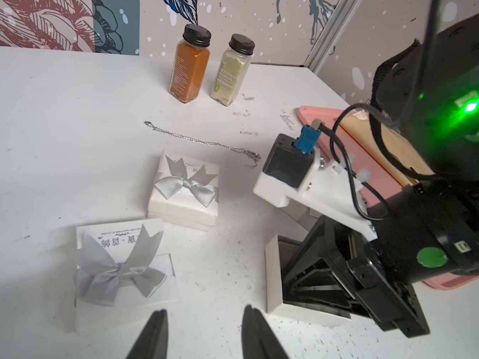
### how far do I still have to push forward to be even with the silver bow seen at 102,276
2.7in

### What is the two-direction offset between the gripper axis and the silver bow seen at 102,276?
3.0in left, then 2.0in down

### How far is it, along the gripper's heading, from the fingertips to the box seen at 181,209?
5.9in

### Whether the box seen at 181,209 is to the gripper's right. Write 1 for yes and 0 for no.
0

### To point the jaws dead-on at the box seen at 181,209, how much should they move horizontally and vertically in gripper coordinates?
1.0in left, then 1.9in down

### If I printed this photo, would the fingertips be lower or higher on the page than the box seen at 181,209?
lower

